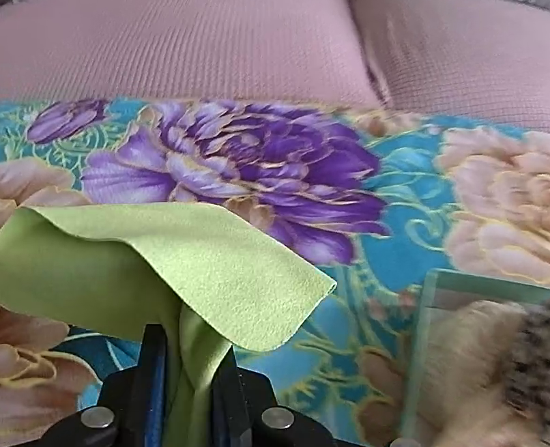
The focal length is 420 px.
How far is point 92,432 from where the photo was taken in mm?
65

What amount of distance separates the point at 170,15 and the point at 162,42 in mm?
77

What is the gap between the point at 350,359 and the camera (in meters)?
0.192

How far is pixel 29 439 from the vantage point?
15.3 cm

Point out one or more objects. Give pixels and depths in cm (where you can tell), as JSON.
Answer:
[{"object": "green cloth", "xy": [174, 284], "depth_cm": 10.9}, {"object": "clear bin", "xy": [515, 291]}, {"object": "floral blanket", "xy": [242, 155], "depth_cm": 28.7}]

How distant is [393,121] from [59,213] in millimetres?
272

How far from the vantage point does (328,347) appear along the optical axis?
0.196 m

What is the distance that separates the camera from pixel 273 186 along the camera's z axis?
266 mm

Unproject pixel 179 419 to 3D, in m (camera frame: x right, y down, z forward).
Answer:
(-0.022, 0.049, 0.095)

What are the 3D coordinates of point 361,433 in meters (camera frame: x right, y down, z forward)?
(0.042, 0.091, 0.168)

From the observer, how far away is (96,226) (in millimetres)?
117

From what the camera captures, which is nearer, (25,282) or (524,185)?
(25,282)

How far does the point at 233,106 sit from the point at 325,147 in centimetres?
9.1

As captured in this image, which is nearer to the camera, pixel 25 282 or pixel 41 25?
pixel 25 282

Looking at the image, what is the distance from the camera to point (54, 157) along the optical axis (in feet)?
0.947

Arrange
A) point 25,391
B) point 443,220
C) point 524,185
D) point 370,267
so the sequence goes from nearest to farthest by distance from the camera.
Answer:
1. point 25,391
2. point 370,267
3. point 443,220
4. point 524,185

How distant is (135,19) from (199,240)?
0.461m

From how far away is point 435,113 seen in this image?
0.376 m
